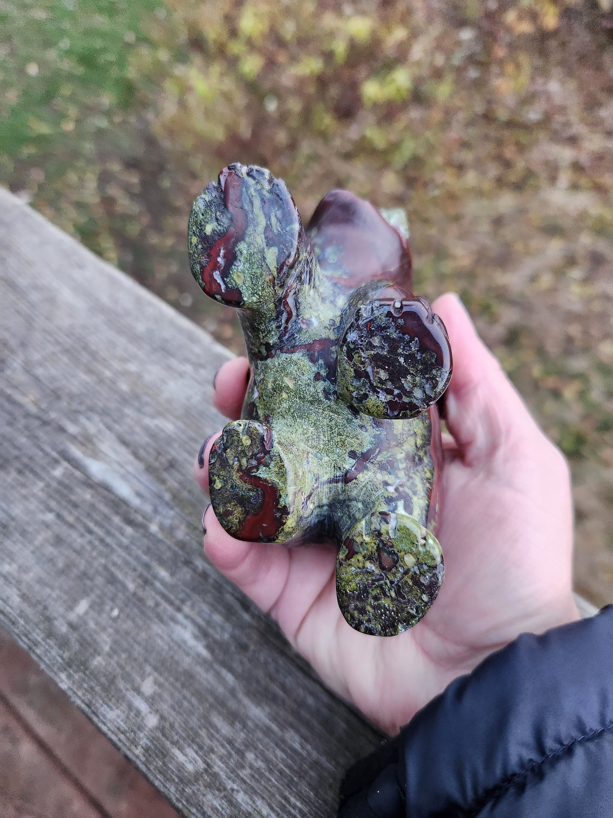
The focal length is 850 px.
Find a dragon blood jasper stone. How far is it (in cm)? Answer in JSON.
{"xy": [329, 390], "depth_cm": 22.1}
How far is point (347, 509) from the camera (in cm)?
21.8
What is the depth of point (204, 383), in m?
0.307
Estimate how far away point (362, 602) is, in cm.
20.6
